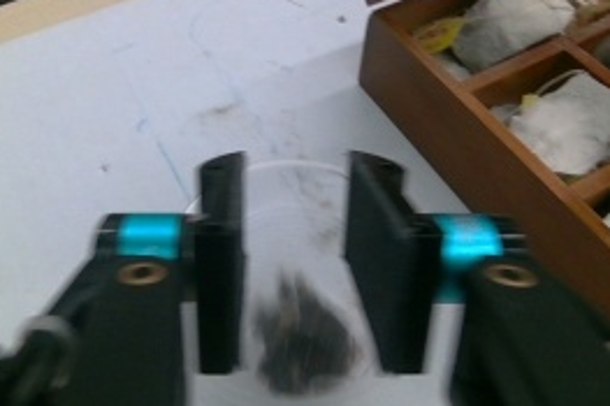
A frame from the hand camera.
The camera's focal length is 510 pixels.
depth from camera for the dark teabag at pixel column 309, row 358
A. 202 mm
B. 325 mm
A. 202 mm
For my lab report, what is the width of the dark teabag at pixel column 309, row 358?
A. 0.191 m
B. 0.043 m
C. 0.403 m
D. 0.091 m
B. 0.043 m
